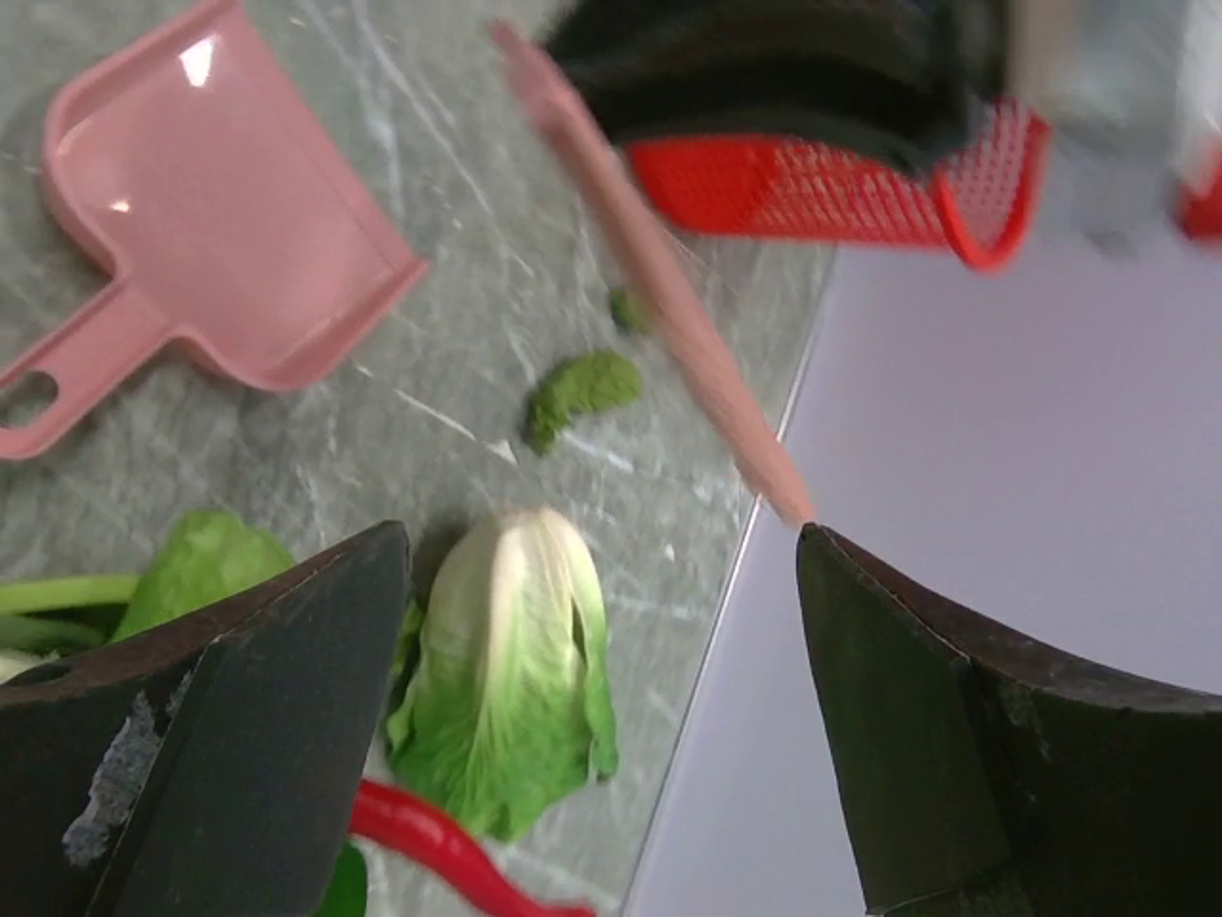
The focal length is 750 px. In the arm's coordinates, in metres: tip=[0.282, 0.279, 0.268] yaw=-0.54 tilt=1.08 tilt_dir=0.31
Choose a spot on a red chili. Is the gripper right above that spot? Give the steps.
Red chili: pixel (396, 820)
Spot straight below the gripper: (143, 440)
Offset right in the picture: about 0.036 m
Offset up in the picture: about -0.142 m
Picture right, in the arm's axes = (cos(yaw), sin(yaw)) = (cos(-0.54), sin(-0.54)) = (0.858, -0.514)
Picture up, in the arm's axes = (-sin(yaw), cos(yaw)) = (0.514, 0.858)
Move = offset right * picture right + offset up * picture up = 0.036 * (0.858, -0.514) + (-0.142) * (0.514, 0.858) = (-0.042, -0.140) m
New position = tip + move = (0.282, 0.279) + (-0.042, -0.140) = (0.240, 0.139) m
Distance to move = sqrt((-0.042)^2 + (-0.140)^2) = 0.146 m
Lined up (within 0.02 m)? 0.146 >= 0.02, so no
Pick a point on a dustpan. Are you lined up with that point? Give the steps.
Dustpan: pixel (249, 253)
Spot straight below the gripper: (143, 440)
Offset right in the picture: about 0.049 m
Offset up in the picture: about 0.080 m
Picture right, in the arm's axes = (cos(yaw), sin(yaw)) = (cos(-0.54), sin(-0.54)) = (0.858, -0.514)
Picture up, in the arm's axes = (-sin(yaw), cos(yaw)) = (0.514, 0.858)
Move = offset right * picture right + offset up * picture up = 0.049 * (0.858, -0.514) + 0.080 * (0.514, 0.858) = (0.083, 0.043) m
New position = tip + move = (0.282, 0.279) + (0.083, 0.043) = (0.365, 0.322) m
Distance to move = sqrt(0.083^2 + 0.043^2) = 0.093 m
Lined up (within 0.02 m)? 0.093 >= 0.02, so no
